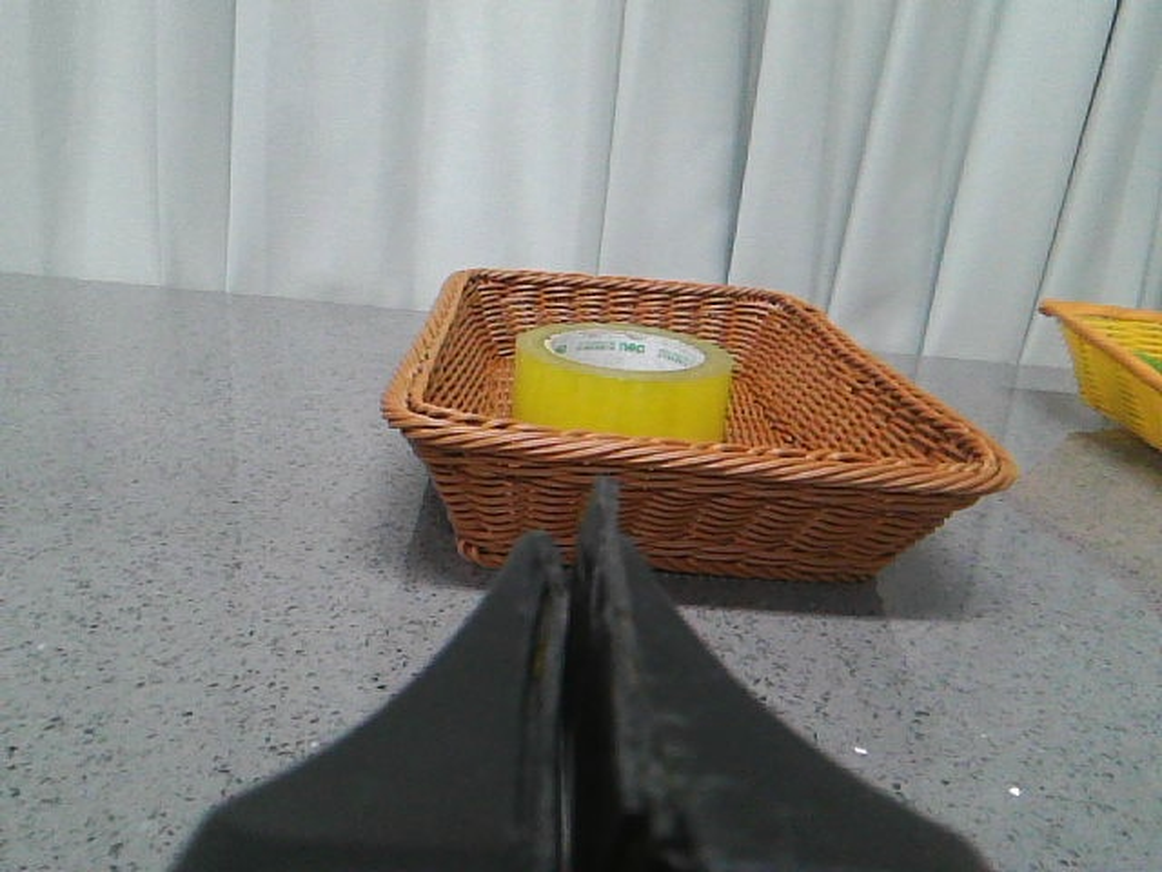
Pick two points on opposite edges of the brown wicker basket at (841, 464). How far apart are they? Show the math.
True span: about 24.0 cm
Edge pixels: (383, 413), (992, 439)
Span in pixels = sqrt((992 - 383)^2 + (439 - 413)^2) = 610 px
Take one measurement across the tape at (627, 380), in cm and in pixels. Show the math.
True span: about 10.3 cm
Edge pixels: (517, 367), (728, 391)
Span in pixels = sqrt((728 - 517)^2 + (391 - 367)^2) = 212 px
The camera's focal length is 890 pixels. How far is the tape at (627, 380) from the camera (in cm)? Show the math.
Depth = focal length * true span / span in pixels = 890 * 10.3 / 212 = 43.2 cm
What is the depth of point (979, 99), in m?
0.767
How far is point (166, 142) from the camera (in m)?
0.728
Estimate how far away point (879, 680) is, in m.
0.307
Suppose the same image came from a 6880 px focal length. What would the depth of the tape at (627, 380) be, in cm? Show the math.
Depth = focal length * true span / span in pixels = 6880 * 10.3 / 212 = 334.3 cm
